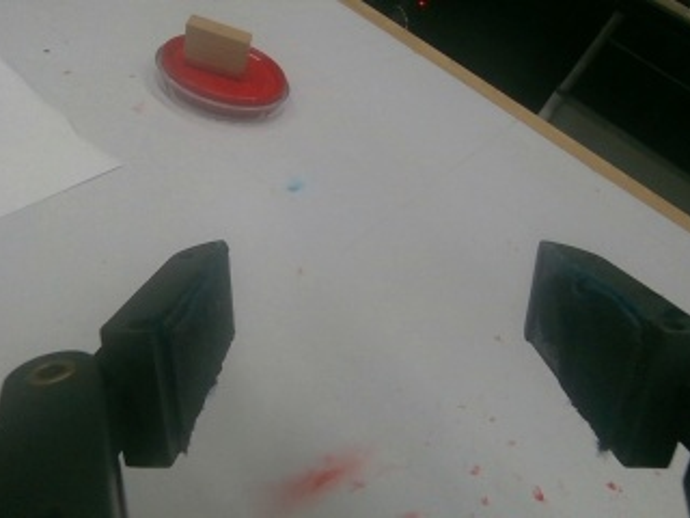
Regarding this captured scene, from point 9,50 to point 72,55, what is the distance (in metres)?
0.03

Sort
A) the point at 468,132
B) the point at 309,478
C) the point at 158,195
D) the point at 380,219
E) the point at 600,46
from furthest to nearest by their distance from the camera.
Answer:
1. the point at 600,46
2. the point at 468,132
3. the point at 380,219
4. the point at 158,195
5. the point at 309,478

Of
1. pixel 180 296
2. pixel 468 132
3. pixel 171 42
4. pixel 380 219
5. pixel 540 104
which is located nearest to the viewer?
pixel 180 296

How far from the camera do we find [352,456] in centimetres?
16.3

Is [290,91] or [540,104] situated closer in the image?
[290,91]

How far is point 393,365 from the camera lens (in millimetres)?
196

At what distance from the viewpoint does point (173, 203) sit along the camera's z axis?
0.704ft

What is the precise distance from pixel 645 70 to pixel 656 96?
0.285ft

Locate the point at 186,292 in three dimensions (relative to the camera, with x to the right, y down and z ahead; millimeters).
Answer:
(-26, 6, 77)

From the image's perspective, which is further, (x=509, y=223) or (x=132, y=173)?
(x=509, y=223)

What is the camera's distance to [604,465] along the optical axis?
0.651ft

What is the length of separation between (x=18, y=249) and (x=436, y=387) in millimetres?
171

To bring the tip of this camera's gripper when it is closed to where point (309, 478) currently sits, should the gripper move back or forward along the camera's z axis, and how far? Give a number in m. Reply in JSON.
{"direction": "forward", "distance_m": 0.041}

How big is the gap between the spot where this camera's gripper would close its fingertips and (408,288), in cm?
12.1

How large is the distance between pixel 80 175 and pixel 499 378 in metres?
0.21

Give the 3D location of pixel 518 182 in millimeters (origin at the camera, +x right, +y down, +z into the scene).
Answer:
(128, -56, 345)

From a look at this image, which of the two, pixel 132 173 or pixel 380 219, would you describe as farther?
pixel 380 219

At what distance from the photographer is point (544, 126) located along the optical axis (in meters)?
0.49

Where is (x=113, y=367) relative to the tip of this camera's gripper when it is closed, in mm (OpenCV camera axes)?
(-42, 9, -45)

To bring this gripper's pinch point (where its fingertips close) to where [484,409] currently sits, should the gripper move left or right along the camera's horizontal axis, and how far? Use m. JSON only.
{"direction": "right", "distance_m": 0.050}

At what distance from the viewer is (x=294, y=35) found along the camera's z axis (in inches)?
15.18

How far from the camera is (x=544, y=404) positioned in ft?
0.69

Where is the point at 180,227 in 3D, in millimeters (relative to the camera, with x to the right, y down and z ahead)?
(-73, -14, 206)

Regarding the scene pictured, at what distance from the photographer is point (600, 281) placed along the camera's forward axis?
0.253ft

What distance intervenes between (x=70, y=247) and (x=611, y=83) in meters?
1.69

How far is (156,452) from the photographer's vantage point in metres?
0.07

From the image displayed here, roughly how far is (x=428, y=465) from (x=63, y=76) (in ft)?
0.86
